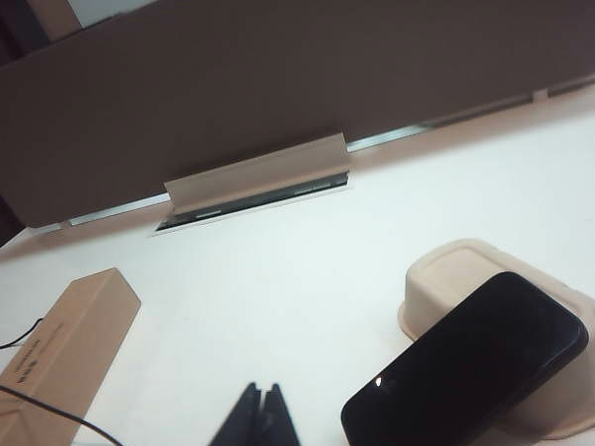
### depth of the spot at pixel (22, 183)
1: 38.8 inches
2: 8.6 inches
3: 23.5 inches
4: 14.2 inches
1

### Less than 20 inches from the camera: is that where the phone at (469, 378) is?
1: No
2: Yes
2

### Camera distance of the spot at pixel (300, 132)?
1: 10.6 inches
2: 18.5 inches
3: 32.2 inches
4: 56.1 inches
3

